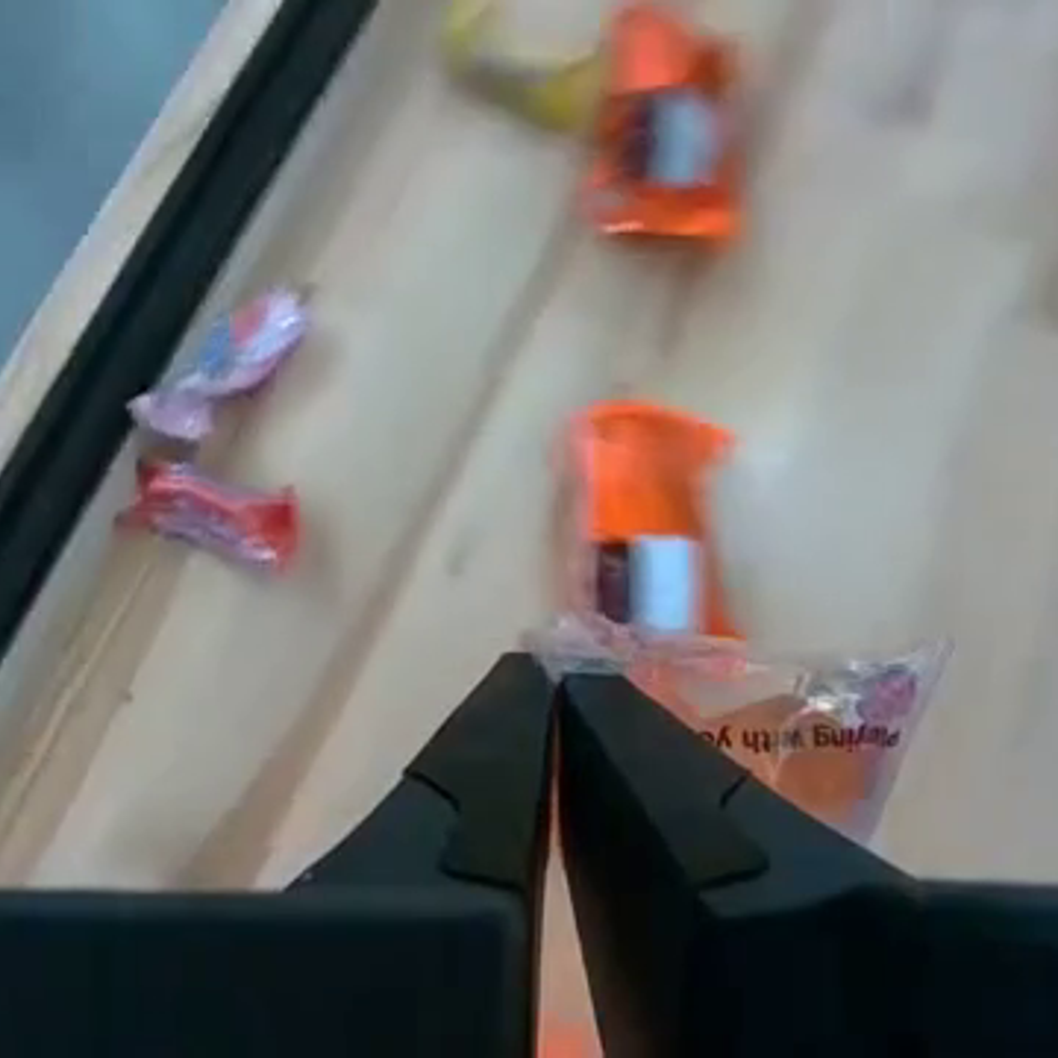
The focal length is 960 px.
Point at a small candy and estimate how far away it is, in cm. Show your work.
Pixel: (239, 524)
Endpoints: (140, 486), (297, 536)
Span in pixels = sqrt((297 - 140)^2 + (536 - 486)^2) = 165 px
Physical span: about 4.7 cm
Distance from the camera = focal length * physical span / span in pixels = 960 * 4.7 / 165 = 27.3 cm
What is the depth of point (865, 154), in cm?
31.6
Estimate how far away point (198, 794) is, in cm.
27.2
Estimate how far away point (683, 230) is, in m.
0.29
